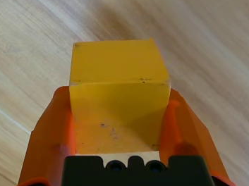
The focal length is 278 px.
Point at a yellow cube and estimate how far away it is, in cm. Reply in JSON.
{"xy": [120, 94], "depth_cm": 11.7}
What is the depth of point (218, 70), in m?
0.204
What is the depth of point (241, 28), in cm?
18.9
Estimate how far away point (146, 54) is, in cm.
13.0
